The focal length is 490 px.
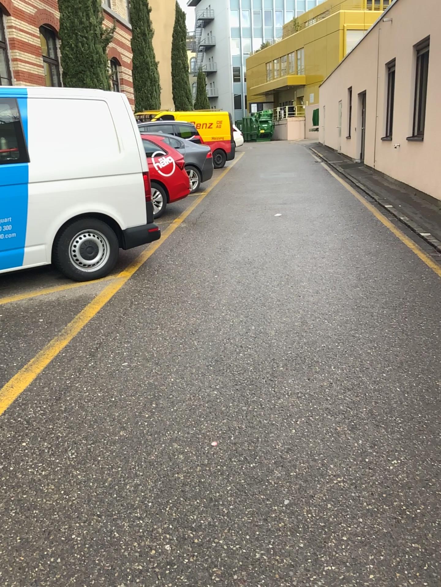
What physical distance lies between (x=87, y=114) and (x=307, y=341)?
3.15m

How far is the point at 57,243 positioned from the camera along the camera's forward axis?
475 cm

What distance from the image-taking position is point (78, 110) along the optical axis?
477 cm

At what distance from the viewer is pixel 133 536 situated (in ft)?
6.24

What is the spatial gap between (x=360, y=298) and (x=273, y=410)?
196 cm

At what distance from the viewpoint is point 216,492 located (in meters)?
2.12

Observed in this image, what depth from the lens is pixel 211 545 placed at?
1854 mm

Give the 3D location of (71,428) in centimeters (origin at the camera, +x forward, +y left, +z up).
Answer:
(258, 78, -75)

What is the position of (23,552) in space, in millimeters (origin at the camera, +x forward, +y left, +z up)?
(1846, 740, -1002)

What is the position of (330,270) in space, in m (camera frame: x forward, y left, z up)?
(4.96, -1.12, 0.17)

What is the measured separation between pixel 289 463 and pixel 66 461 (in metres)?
1.05

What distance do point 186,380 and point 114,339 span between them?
86 centimetres

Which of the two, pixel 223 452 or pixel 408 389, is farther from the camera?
pixel 408 389

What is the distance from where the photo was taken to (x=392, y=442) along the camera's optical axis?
2410 millimetres

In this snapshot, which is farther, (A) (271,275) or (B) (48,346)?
(A) (271,275)

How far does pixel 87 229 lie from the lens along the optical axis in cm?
485

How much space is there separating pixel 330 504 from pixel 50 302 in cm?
321

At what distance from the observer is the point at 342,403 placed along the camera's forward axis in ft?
9.04

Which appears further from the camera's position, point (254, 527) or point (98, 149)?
point (98, 149)

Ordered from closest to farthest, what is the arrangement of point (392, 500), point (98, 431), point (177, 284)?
point (392, 500), point (98, 431), point (177, 284)

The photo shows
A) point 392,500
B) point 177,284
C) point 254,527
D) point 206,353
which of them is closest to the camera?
point 254,527

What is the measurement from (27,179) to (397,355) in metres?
3.49

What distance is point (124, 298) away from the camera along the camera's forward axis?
4465 millimetres
